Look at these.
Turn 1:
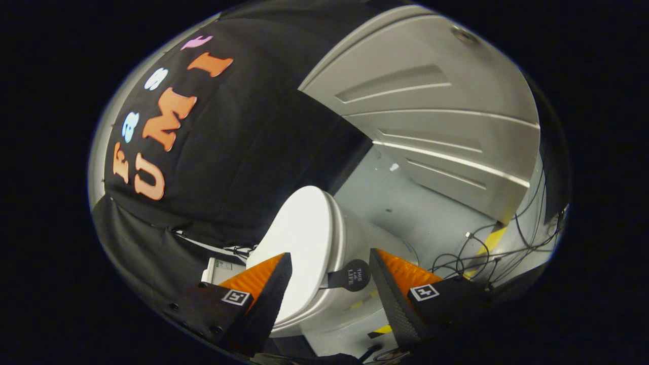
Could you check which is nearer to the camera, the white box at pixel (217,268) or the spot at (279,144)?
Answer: The white box at pixel (217,268).
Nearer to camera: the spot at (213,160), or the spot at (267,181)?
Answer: The spot at (213,160).
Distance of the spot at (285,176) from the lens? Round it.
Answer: 48 in.
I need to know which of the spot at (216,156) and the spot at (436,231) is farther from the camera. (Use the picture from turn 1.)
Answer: The spot at (216,156).
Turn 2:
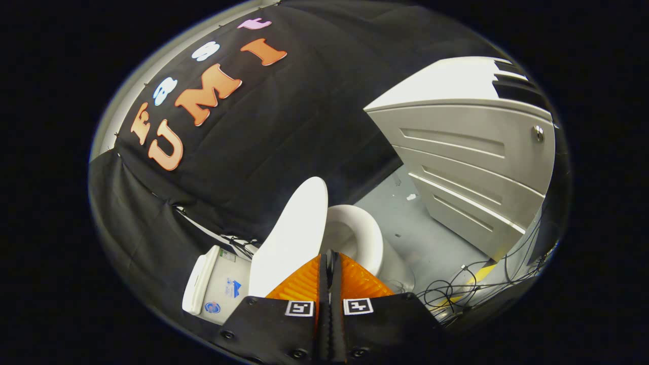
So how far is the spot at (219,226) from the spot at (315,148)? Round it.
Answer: 45 in.
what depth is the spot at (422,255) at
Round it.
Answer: 19 in.
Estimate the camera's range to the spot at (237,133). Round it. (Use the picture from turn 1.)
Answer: 34 in.
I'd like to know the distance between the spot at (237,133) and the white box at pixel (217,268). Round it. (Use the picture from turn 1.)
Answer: 35 in.
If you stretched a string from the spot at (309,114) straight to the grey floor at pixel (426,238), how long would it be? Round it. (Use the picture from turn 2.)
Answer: 39 in.
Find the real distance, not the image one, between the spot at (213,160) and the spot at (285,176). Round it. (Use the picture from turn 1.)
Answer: 22 in.
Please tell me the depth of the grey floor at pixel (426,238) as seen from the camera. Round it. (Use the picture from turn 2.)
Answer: 21 in.
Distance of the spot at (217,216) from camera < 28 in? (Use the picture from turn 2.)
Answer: No.
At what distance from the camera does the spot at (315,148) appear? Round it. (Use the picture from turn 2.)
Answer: 42 in.
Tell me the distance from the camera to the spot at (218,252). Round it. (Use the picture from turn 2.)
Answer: 20 in.
